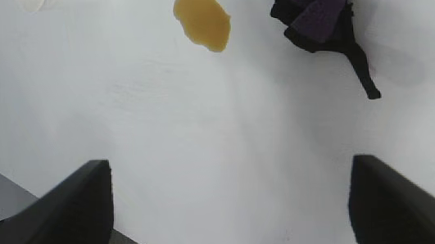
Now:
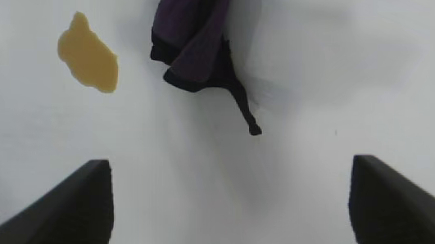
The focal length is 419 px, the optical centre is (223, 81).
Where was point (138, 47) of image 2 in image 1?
[253, 9]
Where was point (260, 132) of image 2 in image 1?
[379, 96]
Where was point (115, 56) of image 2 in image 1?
[229, 17]
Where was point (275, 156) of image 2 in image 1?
[388, 126]
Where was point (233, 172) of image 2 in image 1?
[339, 138]
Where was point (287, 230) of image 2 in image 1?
hidden
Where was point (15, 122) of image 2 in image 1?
[125, 75]
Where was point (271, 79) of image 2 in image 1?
[394, 46]
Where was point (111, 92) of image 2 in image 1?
[220, 51]
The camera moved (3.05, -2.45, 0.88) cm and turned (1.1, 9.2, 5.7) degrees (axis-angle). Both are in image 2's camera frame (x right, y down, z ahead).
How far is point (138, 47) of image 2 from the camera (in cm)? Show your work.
In image 1: (253, 9)
Lens distortion: small
With the camera's turn undone = (253, 9) rotated by (-1.1, -9.2, -5.7) degrees = (179, 18)
Disparity in x = 179 - 138 = 41 px
Pixels from centre = 179 - 223 = -44 px
Depth = (focal length · move right - pixels from centre · move ahead) / disparity = (419 · 3.05 - (-44) · 0.88) / 41 = (1277.95 - (-38.72)) / 41 = 1316.67 / 41 = 32.1 cm
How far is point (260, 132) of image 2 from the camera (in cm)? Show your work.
In image 1: (379, 96)
Lens distortion: small
With the camera's turn undone = (379, 96) rotated by (-1.1, -9.2, -5.7) degrees = (307, 92)
Disparity in x = 307 - 260 = 47 px
Pixels from centre = 307 - 223 = 84 px
Depth = (focal length · move right - pixels from centre · move ahead) / disparity = (419 · 3.05 - 84 · 0.88) / 47 = (1277.95 - 73.92) / 47 = 1204.03 / 47 = 25.6 cm
